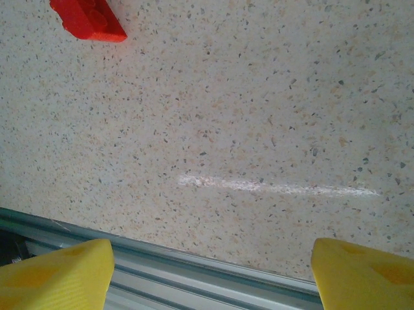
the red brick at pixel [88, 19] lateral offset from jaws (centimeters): left 8.1
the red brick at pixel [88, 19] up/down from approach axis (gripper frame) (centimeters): up 8.1
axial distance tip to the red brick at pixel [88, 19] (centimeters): 12.1
